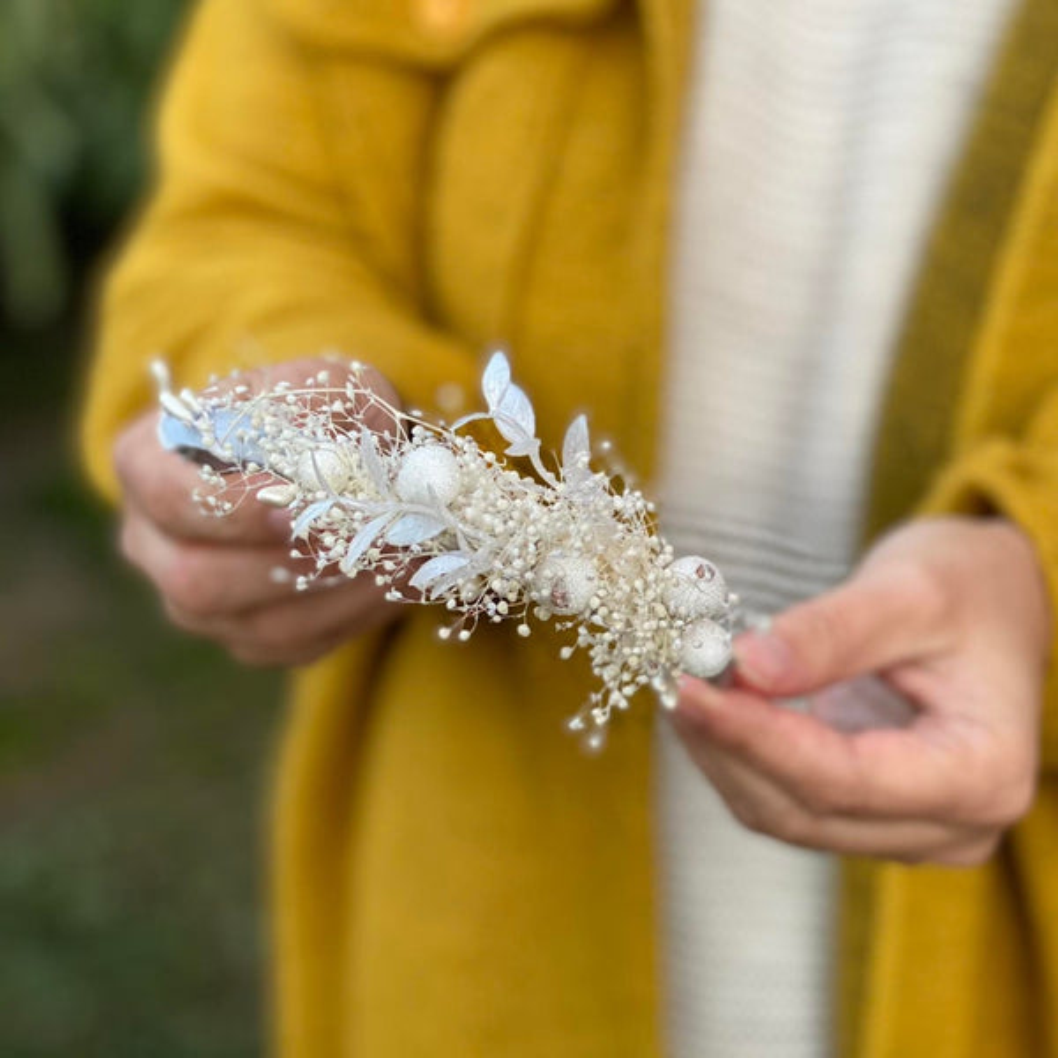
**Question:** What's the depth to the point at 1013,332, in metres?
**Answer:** 0.754

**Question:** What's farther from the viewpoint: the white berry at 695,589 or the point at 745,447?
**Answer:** point at 745,447

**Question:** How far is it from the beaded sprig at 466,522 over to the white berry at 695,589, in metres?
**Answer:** 0.063

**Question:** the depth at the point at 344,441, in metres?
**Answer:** 0.554

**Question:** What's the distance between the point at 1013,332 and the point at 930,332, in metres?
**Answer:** 0.033

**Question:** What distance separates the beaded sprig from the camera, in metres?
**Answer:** 0.544

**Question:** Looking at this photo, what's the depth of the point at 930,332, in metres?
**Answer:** 0.777

